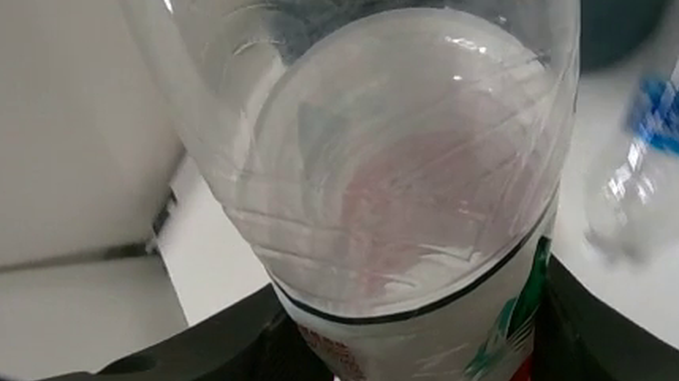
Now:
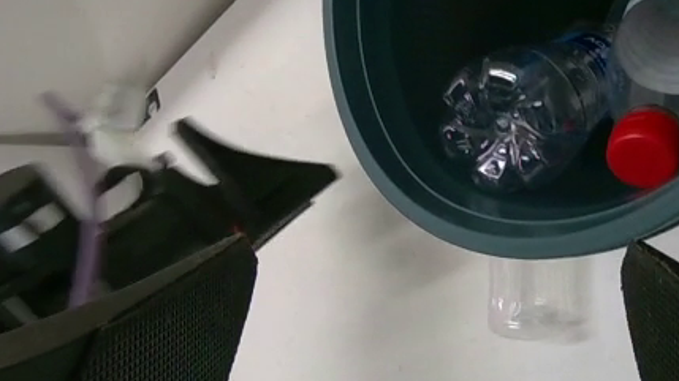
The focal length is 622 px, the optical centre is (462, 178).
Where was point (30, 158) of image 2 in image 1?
[71, 276]
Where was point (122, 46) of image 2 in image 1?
[135, 149]
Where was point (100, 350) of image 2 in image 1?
on the gripper
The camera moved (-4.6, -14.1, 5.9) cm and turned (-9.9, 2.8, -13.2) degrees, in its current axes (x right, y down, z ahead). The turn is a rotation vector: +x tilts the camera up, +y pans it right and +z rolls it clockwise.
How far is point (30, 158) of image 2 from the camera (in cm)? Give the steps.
Same point in image 1: (71, 276)
Lens distortion: small
Without the rotation = (71, 276) rotated by (9.9, -2.8, 13.2) degrees = (27, 72)
Parallax in y = 72 - 158 = -86 px
Pixels from centre = 72 - 178 = -106 px
Depth = (focal length × move down - pixels from centre × move ahead) / parallax = (622 × (-14.1) - (-106) × 5.9) / (-86) = (-8770.2 - (-625.4)) / (-86) = -8144.8 / (-86) = 94.7 cm
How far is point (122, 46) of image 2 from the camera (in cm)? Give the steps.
Same point in image 1: (135, 149)
Lens distortion: small
Without the rotation = (135, 149) rotated by (9.9, -2.8, 13.2) degrees = (112, -45)
Parallax in y = -45 - 46 = -91 px
Pixels from centre = -45 - 178 = -223 px
Depth = (focal length × move down - pixels from centre × move ahead) / parallax = (622 × (-14.1) - (-223) × 5.9) / (-91) = (-8770.2 - (-1315.7)) / (-91) = -7454.5 / (-91) = 81.9 cm
